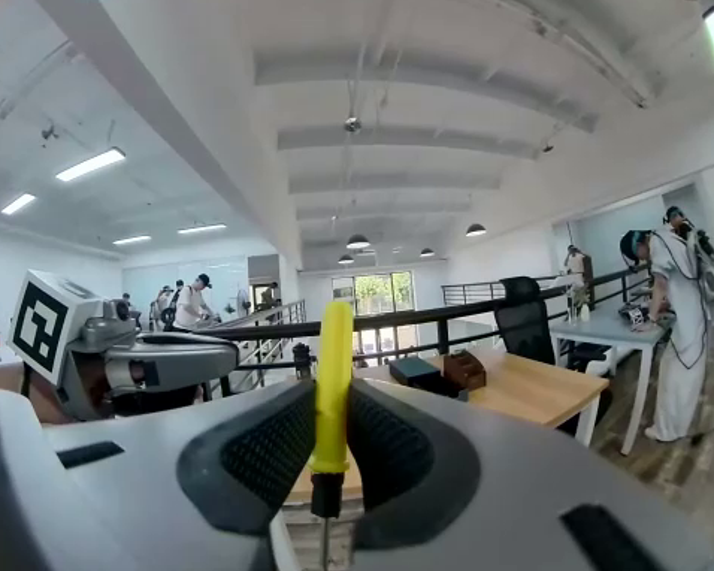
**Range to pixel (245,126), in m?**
Approximately 1.82 m

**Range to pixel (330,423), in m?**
Approximately 0.10 m

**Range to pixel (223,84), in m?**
Approximately 1.18 m

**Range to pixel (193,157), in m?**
Approximately 1.19 m

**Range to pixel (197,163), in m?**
Approximately 1.27 m

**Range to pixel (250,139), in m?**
Approximately 2.00 m

